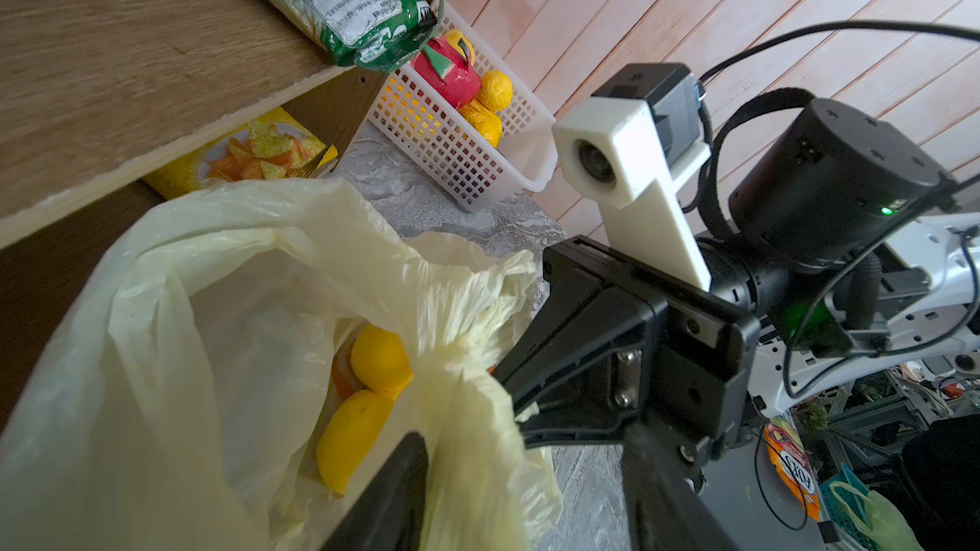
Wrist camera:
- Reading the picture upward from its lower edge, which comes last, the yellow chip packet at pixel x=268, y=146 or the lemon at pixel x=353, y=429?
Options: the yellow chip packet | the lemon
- the yellow chip packet
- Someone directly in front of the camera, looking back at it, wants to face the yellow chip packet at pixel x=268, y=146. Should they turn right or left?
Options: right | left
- right
